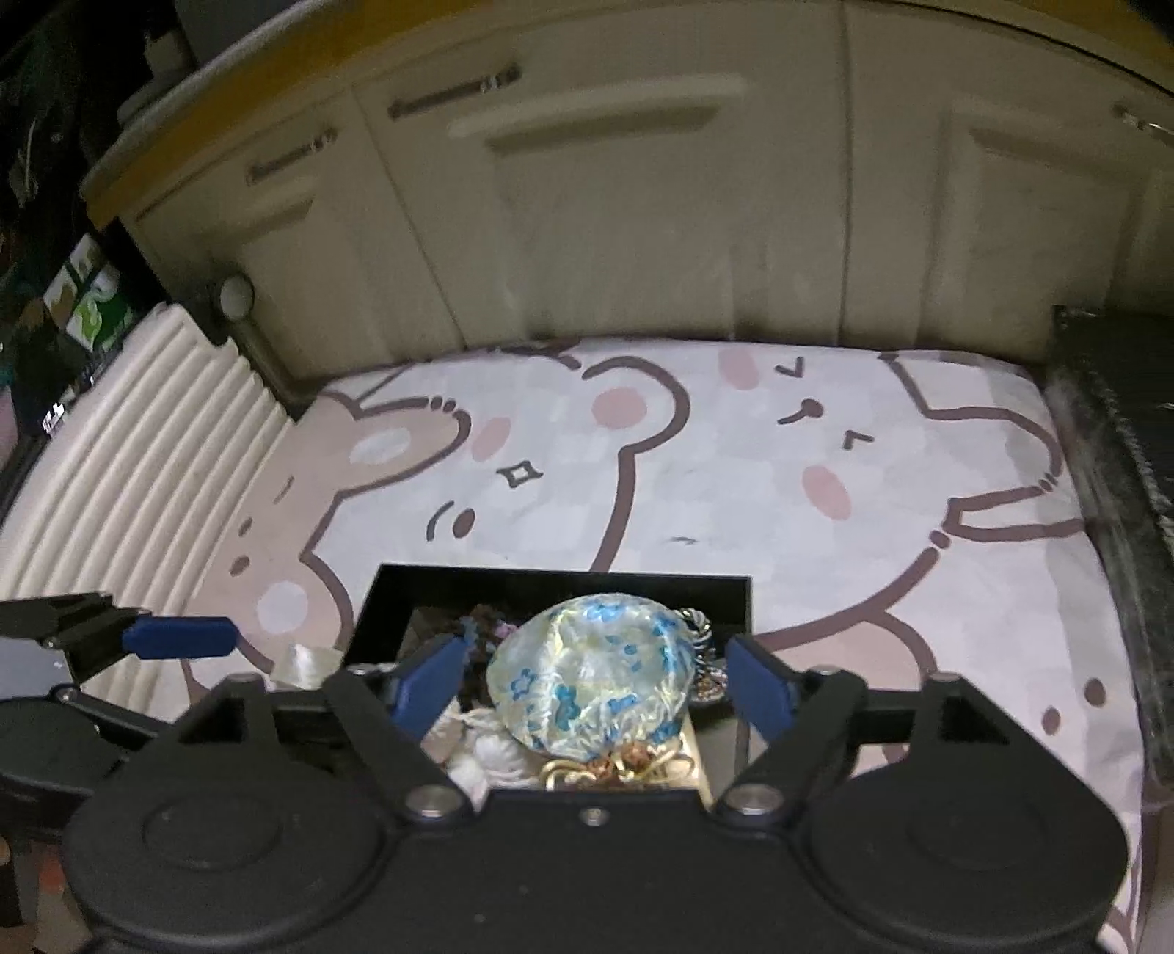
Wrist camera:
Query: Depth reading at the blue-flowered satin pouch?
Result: 216 millimeters.
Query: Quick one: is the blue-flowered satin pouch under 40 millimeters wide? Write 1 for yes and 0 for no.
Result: 0
